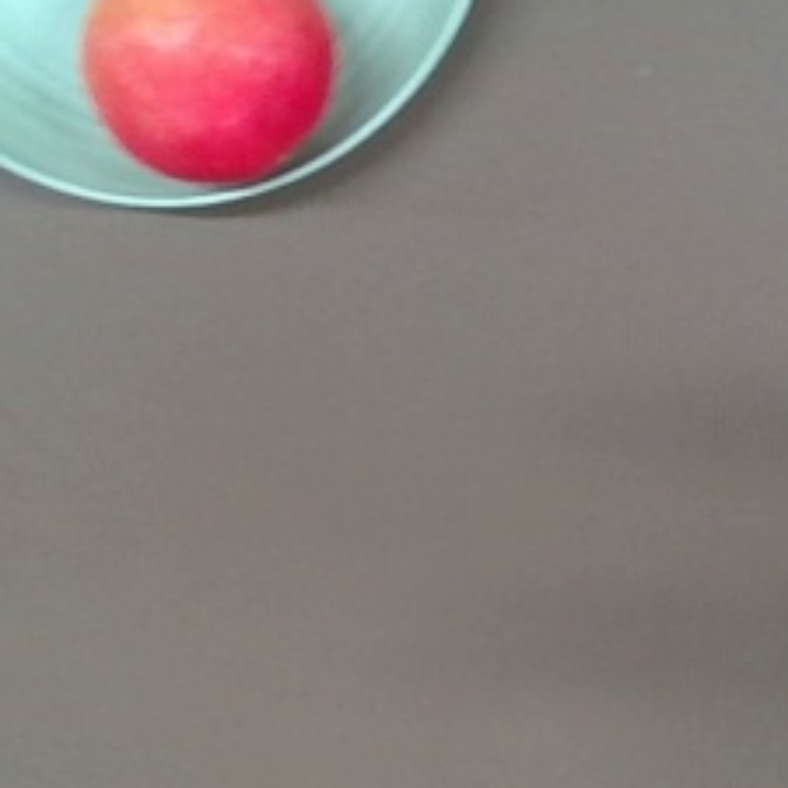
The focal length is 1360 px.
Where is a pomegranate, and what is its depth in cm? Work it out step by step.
Pixel: (208, 47)
Edge pixels: (87, 29), (330, 79)
Size in pixels = sqrt((330 - 87)^2 + (79 - 29)^2) = 248 px
Real size ≈ 7.6 cm
Depth = focal length * real size / size in pixels = 1360 * 7.6 / 248 = 41.7 cm
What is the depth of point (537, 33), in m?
0.477
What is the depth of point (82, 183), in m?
0.469
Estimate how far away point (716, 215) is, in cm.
49.2
